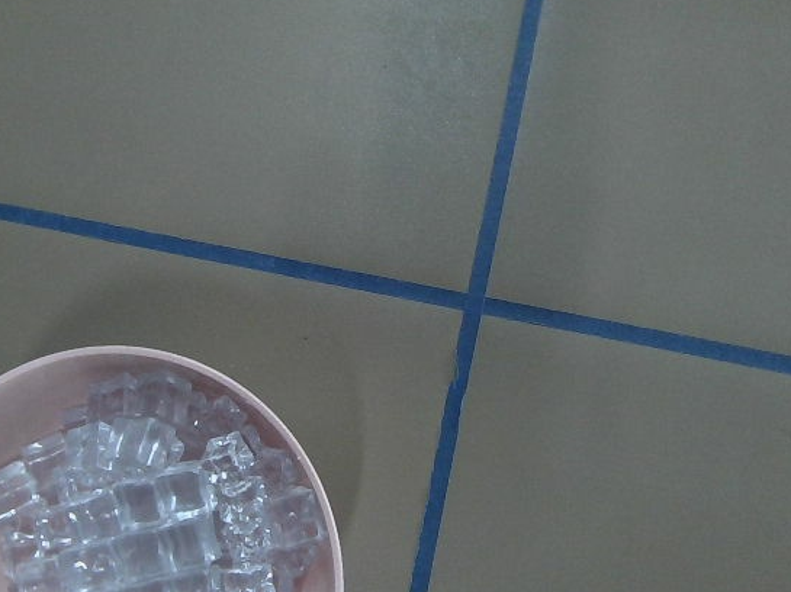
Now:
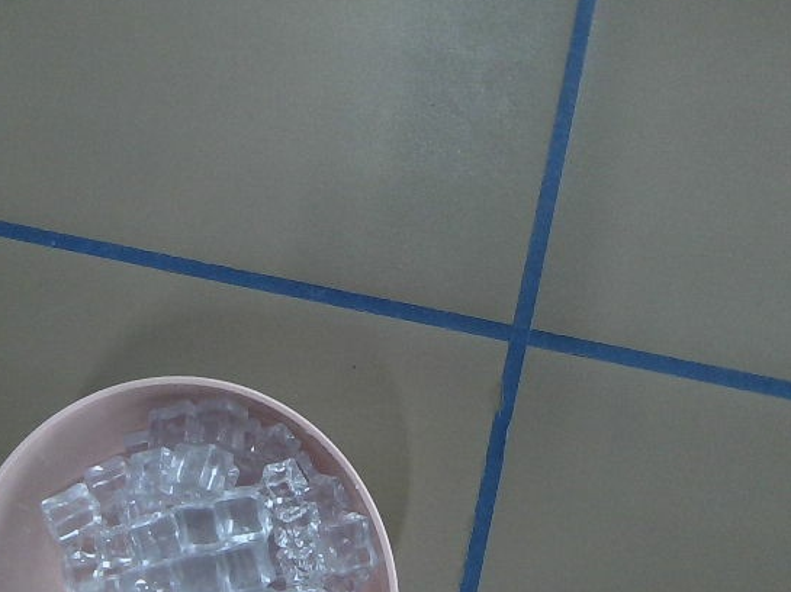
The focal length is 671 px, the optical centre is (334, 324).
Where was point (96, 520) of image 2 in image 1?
[34, 498]
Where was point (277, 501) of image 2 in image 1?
[222, 476]
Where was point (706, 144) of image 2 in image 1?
[663, 106]
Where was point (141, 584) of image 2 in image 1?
[81, 564]
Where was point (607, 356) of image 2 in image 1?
[563, 324]
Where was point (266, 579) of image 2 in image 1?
[210, 556]
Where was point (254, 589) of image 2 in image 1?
[198, 567]
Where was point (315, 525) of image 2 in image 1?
[261, 500]
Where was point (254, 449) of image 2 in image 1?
[198, 422]
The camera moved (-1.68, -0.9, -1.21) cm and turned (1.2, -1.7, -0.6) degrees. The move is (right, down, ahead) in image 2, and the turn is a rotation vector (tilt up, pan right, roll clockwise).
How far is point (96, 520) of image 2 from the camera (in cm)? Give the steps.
In image 1: (34, 498)
Lens distortion: small
Corrected for the turn = (34, 498) rotated by (-1.2, 1.7, 0.6) degrees = (54, 508)
Shift in x = 54 - 96 = -42 px
Pixels from centre = 54 - 334 = -280 px
Depth = (focal length * move right - pixels from centre * move ahead) / shift = (671 * (-1.68) - (-280) * (-1.21)) / (-42) = (-1127.28 - 338.8) / (-42) = -1466.08 / (-42) = 34.9 cm
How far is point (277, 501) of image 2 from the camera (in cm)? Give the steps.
In image 1: (222, 476)
Lens distortion: small
Corrected for the turn = (222, 476) rotated by (-1.2, 1.7, 0.6) degrees = (240, 489)
Shift in x = 240 - 277 = -37 px
Pixels from centre = 240 - 334 = -94 px
Depth = (focal length * move right - pixels from centre * move ahead) / shift = (671 * (-1.68) - (-94) * (-1.21)) / (-37) = (-1127.28 - 113.74) / (-37) = -1241.02 / (-37) = 33.5 cm
